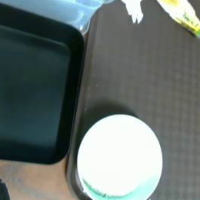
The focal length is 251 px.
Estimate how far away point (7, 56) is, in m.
0.331
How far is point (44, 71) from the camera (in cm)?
34.8
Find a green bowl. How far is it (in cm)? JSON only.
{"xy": [121, 161], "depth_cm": 35.7}
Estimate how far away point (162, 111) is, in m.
0.420
